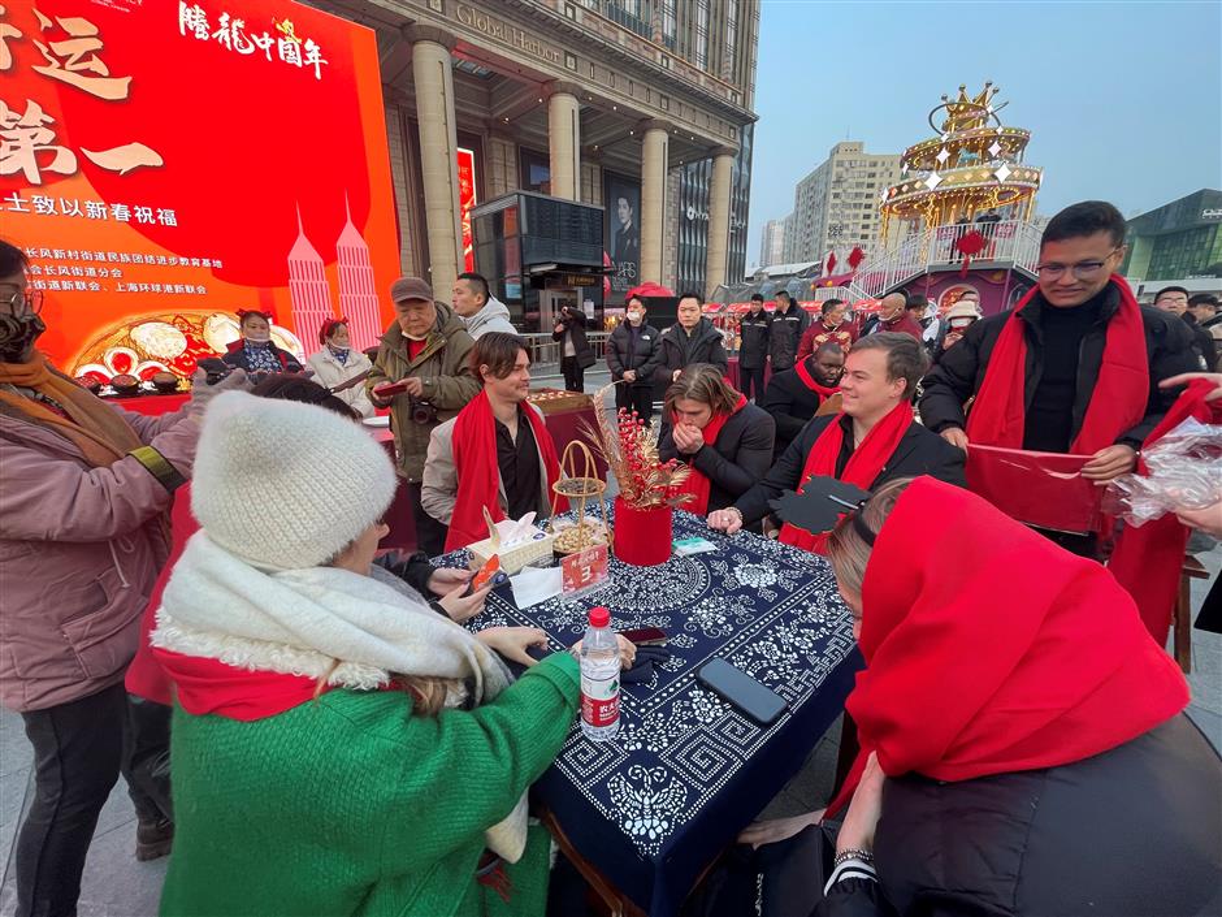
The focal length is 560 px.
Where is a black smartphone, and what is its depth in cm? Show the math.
Position in the image: (741, 691)
Edges: (701, 666), (780, 714)
Span in the image = √((780 − 701)² + (714 − 666)²) = 92 px
Actual span ≈ 15.7 cm
Depth = focal length × actual span ÷ span in the image = 560 × 15.7 ÷ 92 = 95.6 cm
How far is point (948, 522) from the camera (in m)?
0.718
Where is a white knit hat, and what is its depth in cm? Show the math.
Position in the image: (285, 480)
Edges: (196, 462), (389, 504)
Span in the image = √((389 − 196)² + (504 − 462)²) = 198 px
Actual span ≈ 24.1 cm
Depth = focal length × actual span ÷ span in the image = 560 × 24.1 ÷ 198 = 68.2 cm
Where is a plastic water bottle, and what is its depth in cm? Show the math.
Position in the image: (599, 678)
Edges: (599, 608), (601, 740)
Span in the image = √((601 − 599)² + (740 − 608)²) = 132 px
Actual span ≈ 20.5 cm
Depth = focal length × actual span ÷ span in the image = 560 × 20.5 ÷ 132 = 87.0 cm
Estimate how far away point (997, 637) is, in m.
0.672
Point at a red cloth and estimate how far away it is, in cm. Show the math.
Position in the image: (995, 649)
Edges: (862, 597), (1174, 714)
Span in the image = √((1174 − 862)² + (714 − 597)²) = 333 px
Actual span ≈ 40.2 cm
Depth = focal length × actual span ÷ span in the image = 560 × 40.2 ÷ 333 = 67.6 cm
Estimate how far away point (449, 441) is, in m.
1.837
